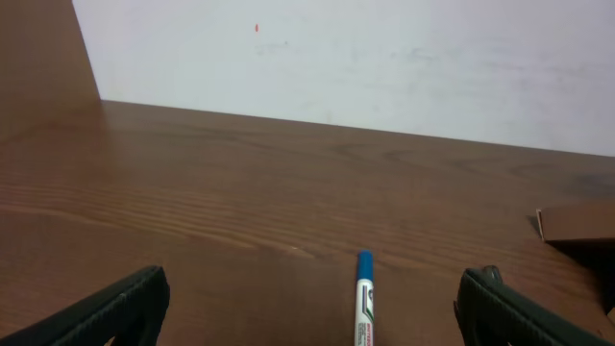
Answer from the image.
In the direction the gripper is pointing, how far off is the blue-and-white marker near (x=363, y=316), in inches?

4.1 in

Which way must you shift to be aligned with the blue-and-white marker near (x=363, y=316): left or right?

Right

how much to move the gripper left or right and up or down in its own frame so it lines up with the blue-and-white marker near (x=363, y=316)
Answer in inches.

1.7 in right, 5.6 in down

